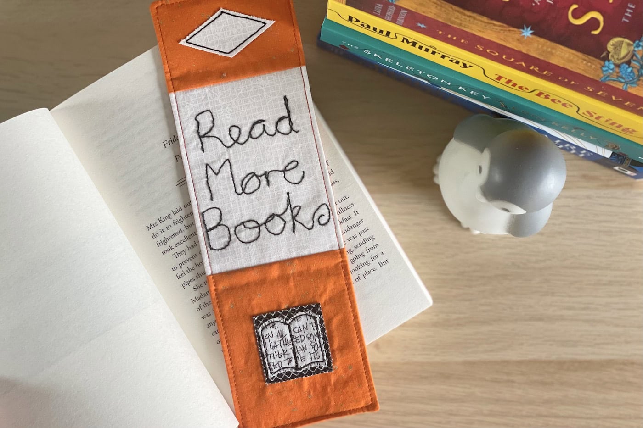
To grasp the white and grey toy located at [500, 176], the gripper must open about 5 cm.
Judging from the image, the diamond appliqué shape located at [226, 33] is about 5 cm long.
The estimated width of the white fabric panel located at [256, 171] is 7 cm.
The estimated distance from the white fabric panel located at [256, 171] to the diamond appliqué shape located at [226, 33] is 7 cm.
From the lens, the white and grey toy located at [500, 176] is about 23 cm away.
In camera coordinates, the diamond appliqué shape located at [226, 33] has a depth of 28 cm.
